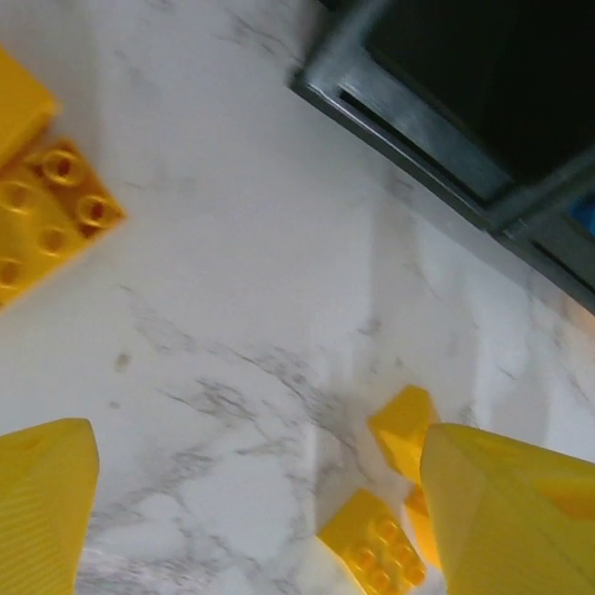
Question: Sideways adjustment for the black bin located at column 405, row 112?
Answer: Right by 5.4 cm

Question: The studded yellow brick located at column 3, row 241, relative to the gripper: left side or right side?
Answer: Left

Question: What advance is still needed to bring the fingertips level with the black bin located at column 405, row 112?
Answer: 12.7 cm

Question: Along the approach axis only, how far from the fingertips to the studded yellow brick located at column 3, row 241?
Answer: 6.2 cm

